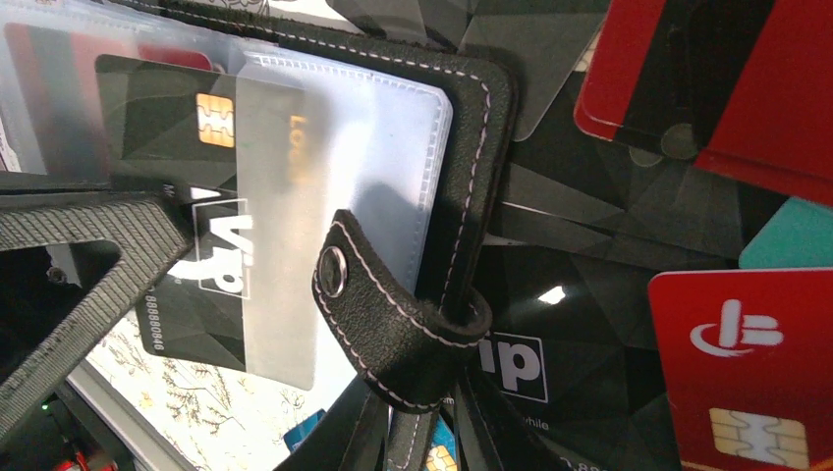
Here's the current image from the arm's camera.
To get the large blue VIP card at 791,244 closer to the gripper, should someone slide it left or right in the camera image?
A: left
B: right
A: left
Suppose the large blue VIP card at 791,244 were carried across to the other side of the gripper. Would the gripper then be to the right of it, as the camera sees it?
A: no
B: yes
B: yes
